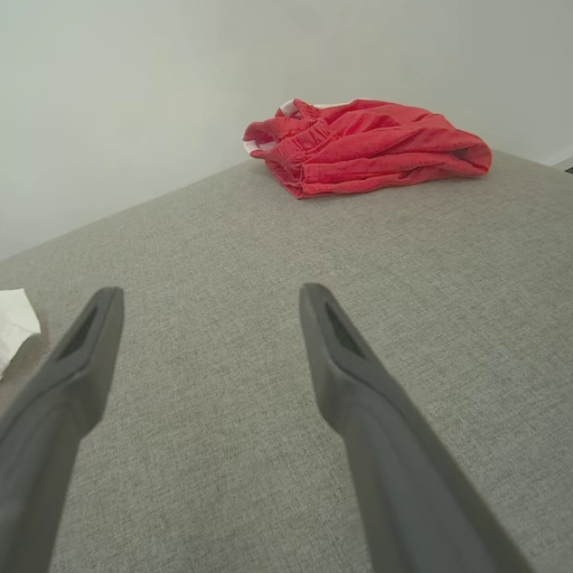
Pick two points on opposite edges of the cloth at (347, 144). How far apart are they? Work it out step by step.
True span ≈ 18.5 cm
Edges: (249, 152), (471, 134)
Apparent span = sqrt((471 - 249)^2 + (152 - 134)^2) = 223 px
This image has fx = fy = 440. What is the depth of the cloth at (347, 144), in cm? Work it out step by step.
Depth = focal length * true span / apparent span = 440 * 18.5 / 223 = 36.5 cm
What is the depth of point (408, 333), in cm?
22.0
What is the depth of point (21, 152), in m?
0.563
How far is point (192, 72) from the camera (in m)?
0.570
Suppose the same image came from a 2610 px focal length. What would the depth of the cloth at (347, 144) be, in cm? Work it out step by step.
Depth = focal length * true span / apparent span = 2610 * 18.5 / 223 = 216.5 cm
